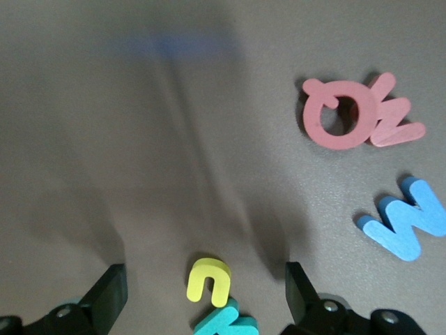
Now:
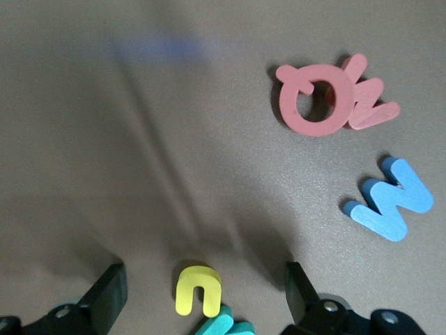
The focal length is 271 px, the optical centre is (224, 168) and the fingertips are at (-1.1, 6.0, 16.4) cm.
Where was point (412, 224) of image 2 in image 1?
[427, 246]
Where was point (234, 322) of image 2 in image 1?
[239, 315]
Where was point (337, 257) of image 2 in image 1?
[346, 268]
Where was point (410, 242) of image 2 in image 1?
[424, 264]
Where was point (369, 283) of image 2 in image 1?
[376, 298]
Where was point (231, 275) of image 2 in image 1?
[241, 271]
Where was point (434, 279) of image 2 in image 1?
out of view
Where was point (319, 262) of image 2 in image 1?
[327, 270]
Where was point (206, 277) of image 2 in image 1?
[218, 269]
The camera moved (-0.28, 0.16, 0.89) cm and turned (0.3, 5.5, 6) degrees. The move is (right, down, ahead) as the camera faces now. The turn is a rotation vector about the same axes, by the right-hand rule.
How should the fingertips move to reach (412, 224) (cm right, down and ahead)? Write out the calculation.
Match in image 1: (427, 246)
Lens distortion: small
With the camera's turn undone = (427, 246) rotated by (-0.3, -5.5, -6) degrees = (396, 223)
Shift in x = 396 - 412 = -16 px
Pixels from centre = 396 - 224 = 172 px
Depth = (focal length * move right - pixels from centre * move ahead) / shift = (271 * (-0.28) - 172 * 0.89) / (-16) = (-75.88 - 153.08) / (-16) = -228.96 / (-16) = 14.3 cm
Right of the camera ~ 10.1 cm
Down from the camera ~ 3.0 cm
Offset = (right, down, depth) - fingertips = (10.1, 3.0, 14.3) - (-1.1, 6.0, 16.4) = (11.2, -3.0, -2.1) cm
Is that point where the fingertips would close? no
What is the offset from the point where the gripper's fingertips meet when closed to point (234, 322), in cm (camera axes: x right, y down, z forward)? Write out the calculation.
Match in image 1: (239, 315)
Lens distortion: small
With the camera's turn undone = (239, 315) rotated by (-0.3, -5.5, -6) degrees = (228, 315)
Shift in y = 315 - 322 = -7 px, too small to triangulate
Depth ~ 14.8 cm
Right of the camera = (x - centre x) * depth / focal length = (234 - 224) * 14.8 / 271 = 0.5 cm
Down from the camera = (y - centre y) * depth / focal length = (322 - 168) * 14.8 / 271 = 8.4 cm
Offset = (right, down, depth) - fingertips = (0.5, 8.4, 14.8) - (-1.1, 6.0, 16.4) = (1.6, 2.4, -1.6) cm
Is that point where the fingertips would close? no
